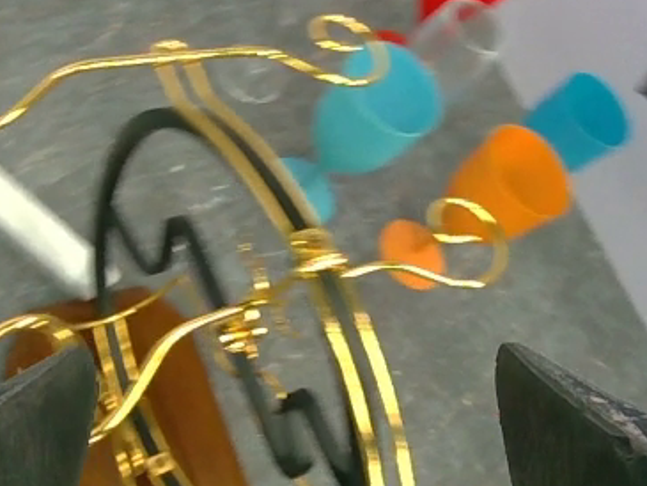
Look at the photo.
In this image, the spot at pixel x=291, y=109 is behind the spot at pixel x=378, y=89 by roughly 12.2 centimeters.
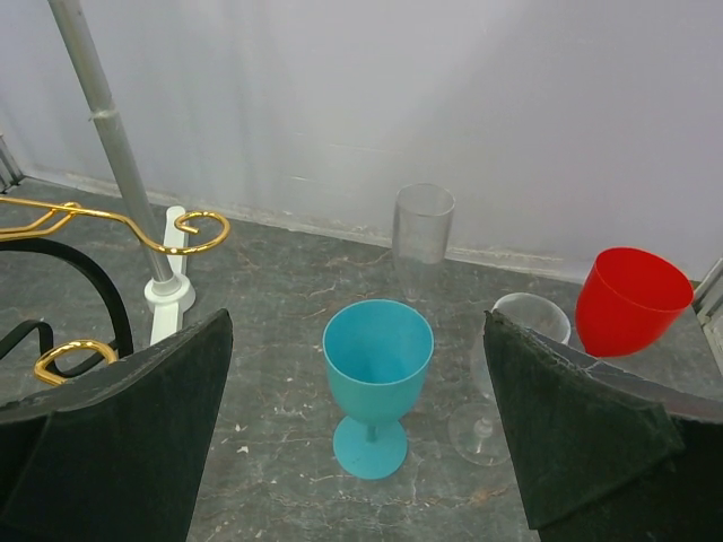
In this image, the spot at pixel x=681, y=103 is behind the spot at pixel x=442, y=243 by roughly 6.4 centimeters.
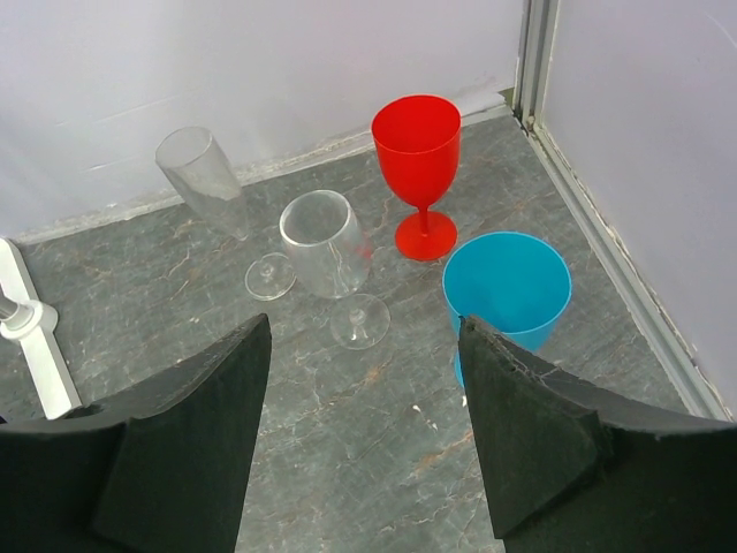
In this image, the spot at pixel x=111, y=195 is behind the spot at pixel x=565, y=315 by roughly 17.7 centimeters.
